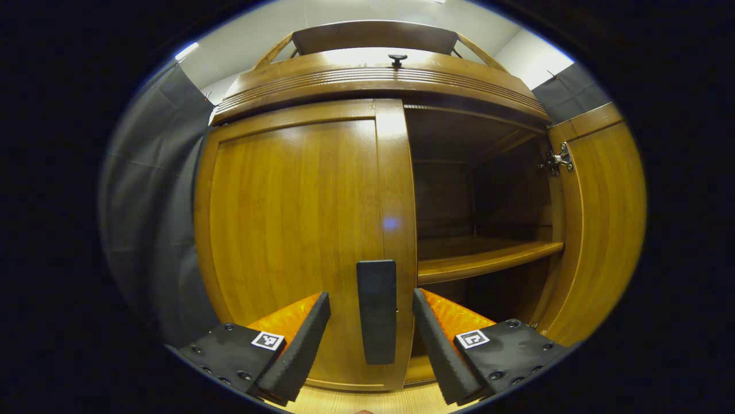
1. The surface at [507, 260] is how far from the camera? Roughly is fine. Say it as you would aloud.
Seventeen centimetres.
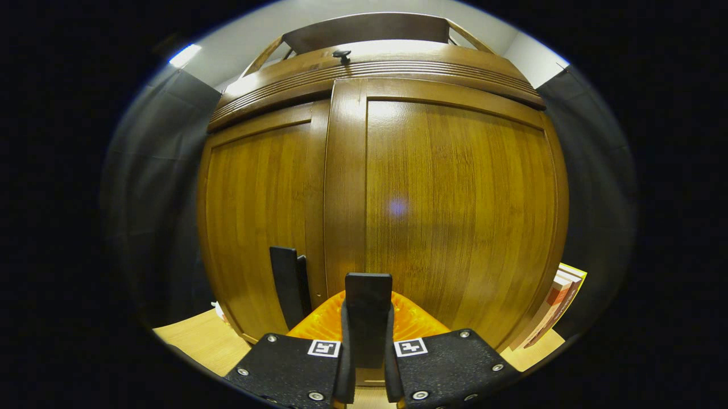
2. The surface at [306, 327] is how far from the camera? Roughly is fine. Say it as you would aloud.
Eight centimetres.
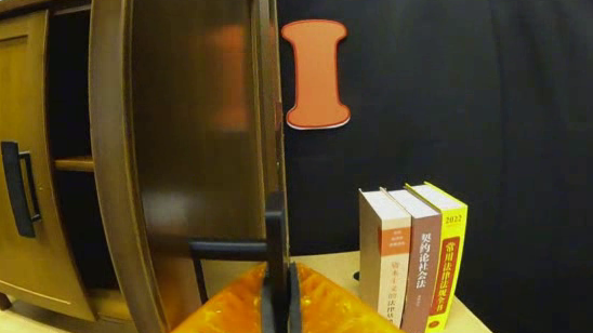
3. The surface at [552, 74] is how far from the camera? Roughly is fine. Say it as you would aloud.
Seventy-three centimetres.
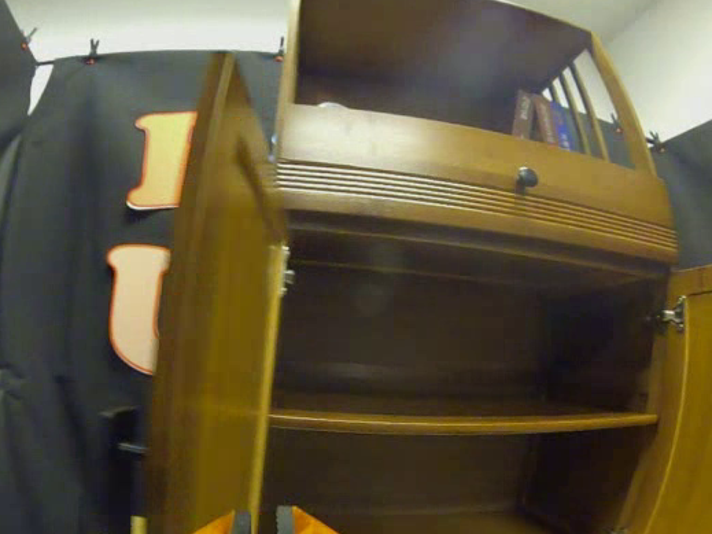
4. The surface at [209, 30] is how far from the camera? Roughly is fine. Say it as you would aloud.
One hundred twenty-three centimetres.
